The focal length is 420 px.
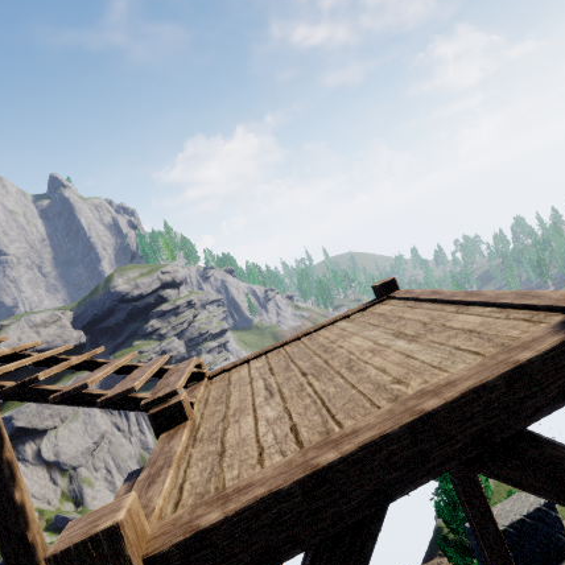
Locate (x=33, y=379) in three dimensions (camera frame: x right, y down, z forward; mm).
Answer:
(-2131, 822, 3930)

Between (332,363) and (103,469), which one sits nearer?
(332,363)

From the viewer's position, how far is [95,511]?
2.18 meters

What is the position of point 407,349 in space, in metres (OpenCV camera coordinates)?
(1.02, 0.53, 3.41)

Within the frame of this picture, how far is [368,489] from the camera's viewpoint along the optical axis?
2.13 meters

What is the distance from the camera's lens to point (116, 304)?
273 feet

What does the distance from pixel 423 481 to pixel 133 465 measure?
8218 centimetres

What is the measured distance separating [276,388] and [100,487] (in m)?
78.4

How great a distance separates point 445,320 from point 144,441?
270ft

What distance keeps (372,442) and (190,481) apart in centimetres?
123

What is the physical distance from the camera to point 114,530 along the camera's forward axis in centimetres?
197

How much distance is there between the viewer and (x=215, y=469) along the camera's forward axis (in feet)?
9.02

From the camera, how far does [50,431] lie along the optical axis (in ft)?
241

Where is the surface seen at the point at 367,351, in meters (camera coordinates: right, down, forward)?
(0.78, 0.62, 3.84)

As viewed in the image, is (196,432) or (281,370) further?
(281,370)

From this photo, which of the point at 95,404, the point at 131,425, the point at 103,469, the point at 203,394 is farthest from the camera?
the point at 131,425

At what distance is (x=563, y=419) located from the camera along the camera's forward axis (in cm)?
6091

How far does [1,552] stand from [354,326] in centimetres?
470

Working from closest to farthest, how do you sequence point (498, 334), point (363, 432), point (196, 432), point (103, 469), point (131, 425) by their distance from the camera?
point (363, 432), point (498, 334), point (196, 432), point (103, 469), point (131, 425)

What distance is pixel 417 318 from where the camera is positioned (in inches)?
168

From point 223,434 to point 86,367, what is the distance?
2.84 metres

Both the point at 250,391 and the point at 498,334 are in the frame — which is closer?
the point at 498,334

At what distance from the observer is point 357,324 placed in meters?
5.26
